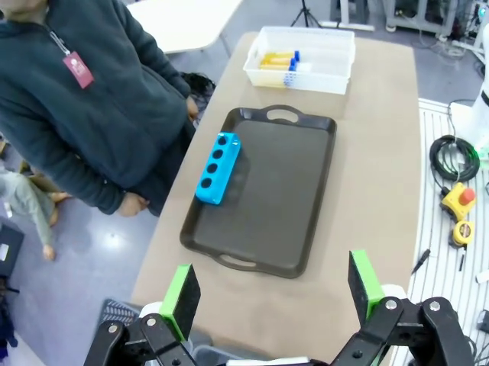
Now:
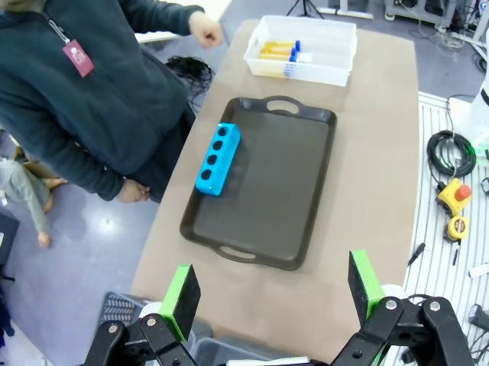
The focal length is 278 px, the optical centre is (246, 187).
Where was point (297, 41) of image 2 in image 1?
[296, 51]
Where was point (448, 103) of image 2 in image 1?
[449, 108]
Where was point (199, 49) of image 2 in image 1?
[202, 65]
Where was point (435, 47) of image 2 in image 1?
[437, 56]
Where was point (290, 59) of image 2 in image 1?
[290, 69]
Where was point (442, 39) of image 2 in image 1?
[444, 48]
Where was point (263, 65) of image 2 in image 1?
[263, 75]
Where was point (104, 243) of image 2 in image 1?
[108, 257]
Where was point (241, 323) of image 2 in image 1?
[241, 333]
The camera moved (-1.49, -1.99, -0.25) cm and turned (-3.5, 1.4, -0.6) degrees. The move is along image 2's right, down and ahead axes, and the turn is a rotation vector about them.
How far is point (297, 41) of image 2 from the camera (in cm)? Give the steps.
Match in image 1: (296, 51)
Lens distortion: too large to triangulate
Depth ~ 73.1 cm
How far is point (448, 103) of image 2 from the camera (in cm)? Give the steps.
Match in image 1: (449, 108)
Lens distortion: too large to triangulate
Depth ~ 73.5 cm
